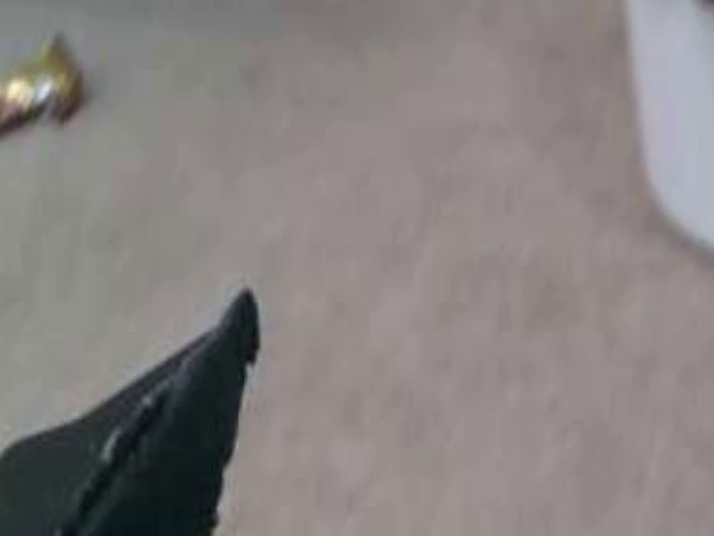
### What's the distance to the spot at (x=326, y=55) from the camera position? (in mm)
Looks like 902 millimetres.

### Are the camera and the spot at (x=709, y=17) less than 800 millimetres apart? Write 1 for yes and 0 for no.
1

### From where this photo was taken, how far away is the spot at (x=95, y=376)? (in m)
0.706 metres from the camera.

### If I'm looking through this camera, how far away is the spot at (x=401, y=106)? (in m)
Close to 0.810 metres.

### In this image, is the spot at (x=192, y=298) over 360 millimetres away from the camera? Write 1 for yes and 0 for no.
1

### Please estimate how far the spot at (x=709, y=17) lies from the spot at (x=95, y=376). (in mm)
Approximately 476 millimetres.

